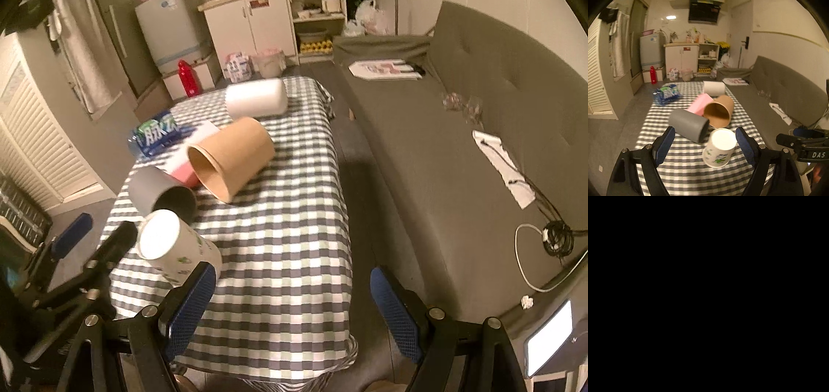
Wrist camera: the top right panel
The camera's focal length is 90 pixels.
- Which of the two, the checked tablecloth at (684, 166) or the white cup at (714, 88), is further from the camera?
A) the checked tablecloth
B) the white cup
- B
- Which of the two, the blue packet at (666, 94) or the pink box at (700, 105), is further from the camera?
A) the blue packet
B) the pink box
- A
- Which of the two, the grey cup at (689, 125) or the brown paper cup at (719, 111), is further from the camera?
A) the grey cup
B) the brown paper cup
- B
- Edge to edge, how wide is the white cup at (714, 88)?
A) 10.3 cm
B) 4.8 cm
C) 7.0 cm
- C
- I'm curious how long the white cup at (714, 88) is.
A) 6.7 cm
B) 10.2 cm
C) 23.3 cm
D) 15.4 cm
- B
